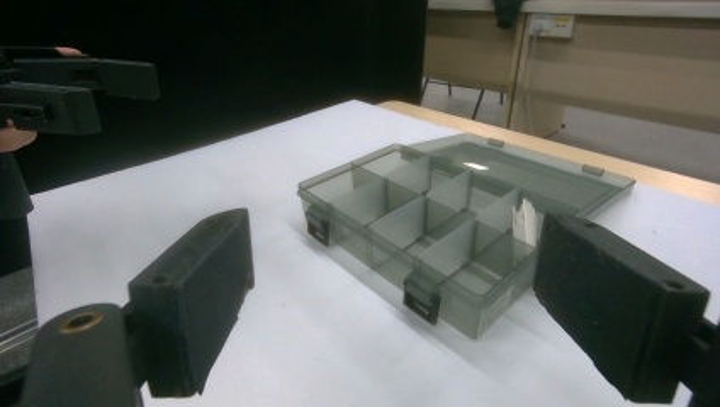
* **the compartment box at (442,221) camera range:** 12 inches
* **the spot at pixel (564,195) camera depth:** 14 inches
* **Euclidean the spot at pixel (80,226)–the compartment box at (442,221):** 14 inches
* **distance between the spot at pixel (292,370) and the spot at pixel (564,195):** 12 inches
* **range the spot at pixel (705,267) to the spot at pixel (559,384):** 7 inches
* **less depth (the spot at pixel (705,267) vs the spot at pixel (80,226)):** The spot at pixel (705,267)
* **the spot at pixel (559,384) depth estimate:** 8 inches
